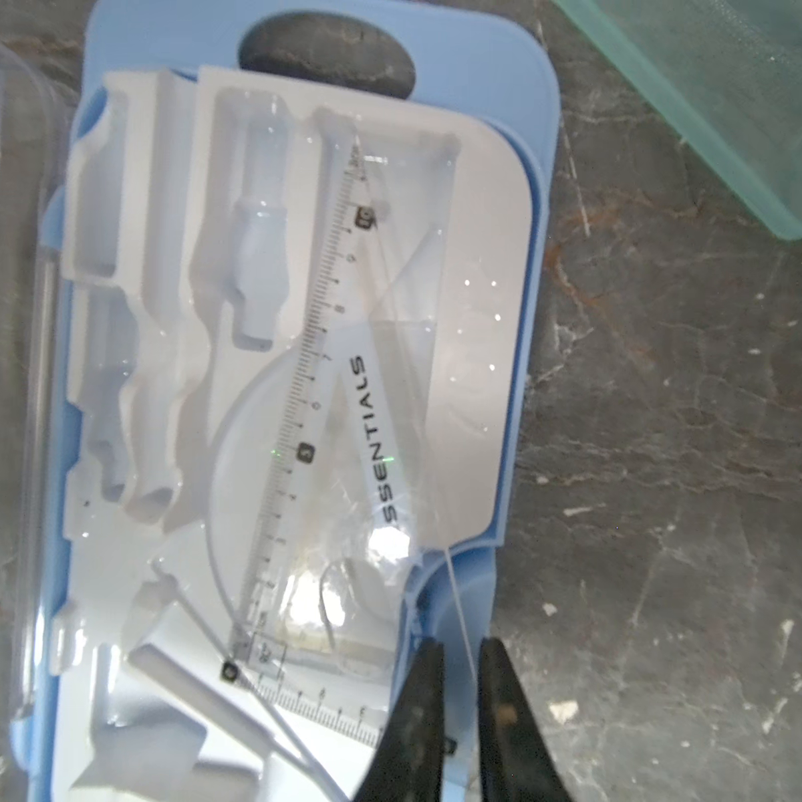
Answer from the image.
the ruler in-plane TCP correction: Left 33 millimetres, then down 9 millimetres.
